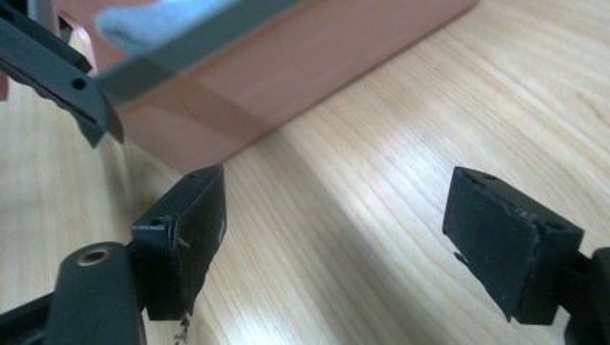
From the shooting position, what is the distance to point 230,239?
0.563ft

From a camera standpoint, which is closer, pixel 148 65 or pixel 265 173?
pixel 148 65

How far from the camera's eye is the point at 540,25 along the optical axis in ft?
0.623

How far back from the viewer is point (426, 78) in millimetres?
192

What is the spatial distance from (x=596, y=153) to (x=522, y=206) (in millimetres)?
116

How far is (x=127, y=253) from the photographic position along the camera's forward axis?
0.062 meters

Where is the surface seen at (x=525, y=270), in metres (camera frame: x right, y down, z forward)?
(0.048, 0.021, 0.067)

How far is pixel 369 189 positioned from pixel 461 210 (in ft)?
0.250

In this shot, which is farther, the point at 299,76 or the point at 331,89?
the point at 331,89

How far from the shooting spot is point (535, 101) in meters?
0.166

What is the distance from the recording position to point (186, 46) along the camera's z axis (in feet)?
0.413

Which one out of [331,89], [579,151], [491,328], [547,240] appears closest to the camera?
[547,240]

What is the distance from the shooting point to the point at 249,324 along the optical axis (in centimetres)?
14.8

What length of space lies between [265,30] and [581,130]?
0.526 feet

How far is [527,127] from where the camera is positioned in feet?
0.526

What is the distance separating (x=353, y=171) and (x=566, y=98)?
4.62 inches

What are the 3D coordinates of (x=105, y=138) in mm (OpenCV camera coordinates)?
(-152, -26, 238)
